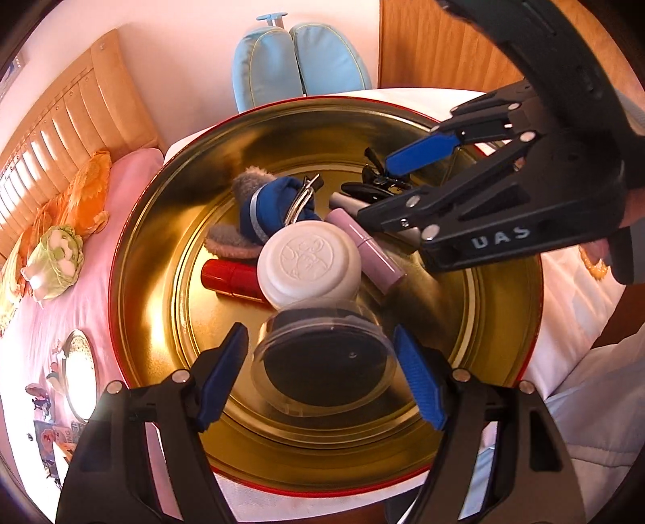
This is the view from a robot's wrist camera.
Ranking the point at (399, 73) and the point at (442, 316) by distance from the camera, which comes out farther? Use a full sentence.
Looking at the point at (399, 73) and the point at (442, 316), the one further back is the point at (399, 73).
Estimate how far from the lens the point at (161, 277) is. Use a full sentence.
The estimated depth of the point at (161, 277) from the camera is 6.7 inches.
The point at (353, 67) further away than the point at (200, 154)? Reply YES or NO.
YES
